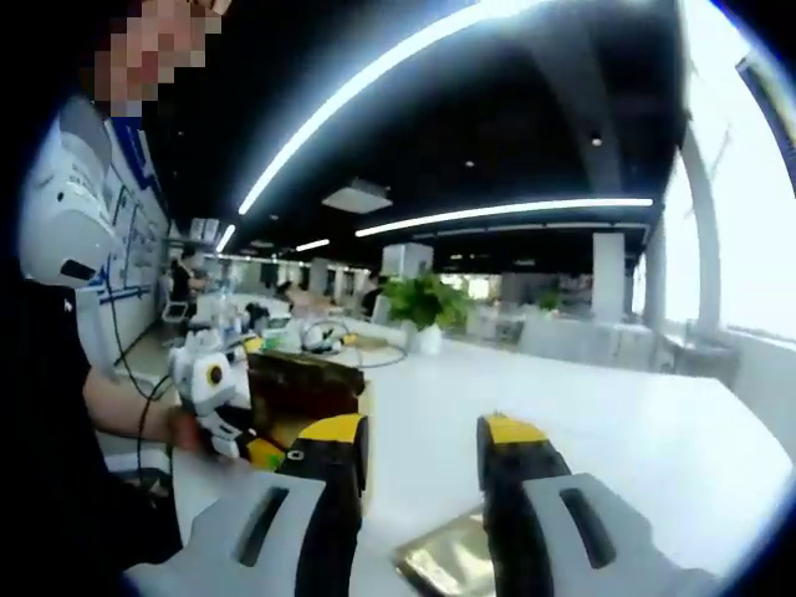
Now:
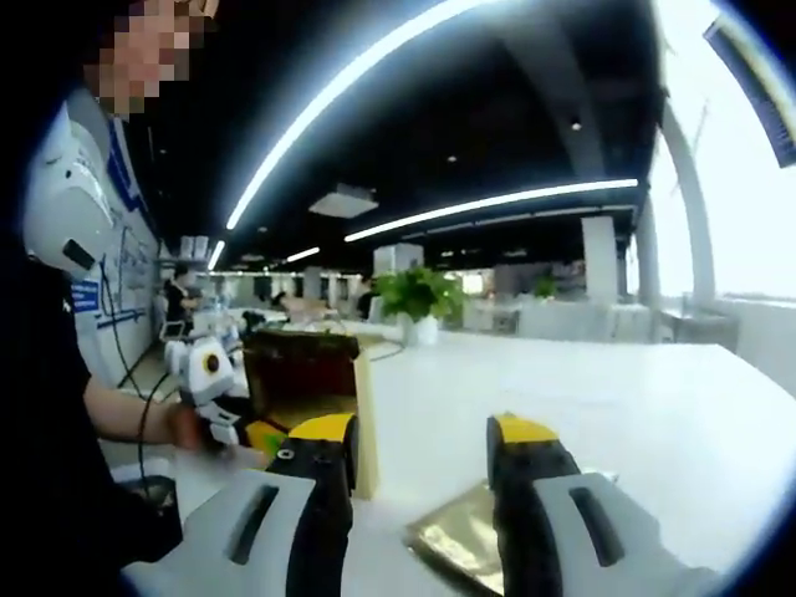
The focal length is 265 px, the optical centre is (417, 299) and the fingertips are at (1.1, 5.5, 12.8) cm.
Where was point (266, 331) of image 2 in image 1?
[273, 354]
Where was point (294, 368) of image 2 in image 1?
[298, 394]
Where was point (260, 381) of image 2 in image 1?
[264, 400]
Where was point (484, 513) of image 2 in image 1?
[471, 539]
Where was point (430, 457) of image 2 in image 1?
[424, 478]
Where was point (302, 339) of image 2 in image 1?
[308, 368]
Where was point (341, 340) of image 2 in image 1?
[346, 372]
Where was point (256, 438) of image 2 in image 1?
[257, 455]
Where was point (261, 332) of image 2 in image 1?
[268, 355]
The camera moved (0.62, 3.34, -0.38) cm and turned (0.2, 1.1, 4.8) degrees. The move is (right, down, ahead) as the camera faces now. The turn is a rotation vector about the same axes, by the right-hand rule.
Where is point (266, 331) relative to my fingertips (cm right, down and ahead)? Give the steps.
In image 1: (273, 354)
Lens distortion: too large to triangulate
Depth: about 21.6 cm
Right of the camera: about -14.1 cm
Down from the camera: about 3.0 cm
Offset = (right, down, depth) - fingertips = (-14.1, 3.0, 21.6) - (1.1, 5.5, 12.8) = (-15.2, -2.5, 8.8) cm
Between the fingers? no
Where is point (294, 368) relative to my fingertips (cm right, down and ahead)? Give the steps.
In image 1: (298, 394)
Lens distortion: too large to triangulate
Depth: about 20.6 cm
Right of the camera: about -10.8 cm
Down from the camera: about 6.1 cm
Offset = (right, down, depth) - fingertips = (-10.8, 6.1, 20.6) - (1.1, 5.5, 12.8) = (-11.9, 0.6, 7.8) cm
Between the fingers? no
